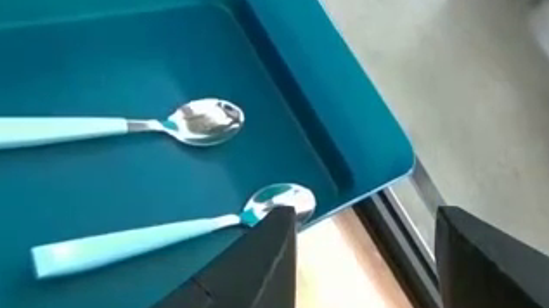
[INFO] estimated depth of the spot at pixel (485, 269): 8.1 centimetres.
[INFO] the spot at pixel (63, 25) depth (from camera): 33.1 centimetres.
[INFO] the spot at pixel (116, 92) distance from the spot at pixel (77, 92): 2.1 centimetres.
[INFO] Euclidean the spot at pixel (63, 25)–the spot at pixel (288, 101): 14.4 centimetres.
